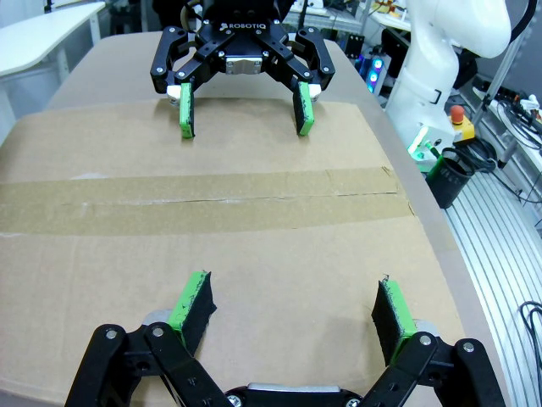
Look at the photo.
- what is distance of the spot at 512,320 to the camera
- 418 millimetres from the camera.
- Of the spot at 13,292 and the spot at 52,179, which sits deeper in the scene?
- The spot at 52,179 sits farther back.
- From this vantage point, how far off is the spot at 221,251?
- Its depth is about 174 millimetres.
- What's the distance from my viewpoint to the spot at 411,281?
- Approximately 172 millimetres.
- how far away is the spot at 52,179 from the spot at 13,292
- It comes to 88 millimetres.
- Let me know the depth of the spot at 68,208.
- 170 millimetres, roughly.
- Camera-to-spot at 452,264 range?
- Looks like 314 millimetres.
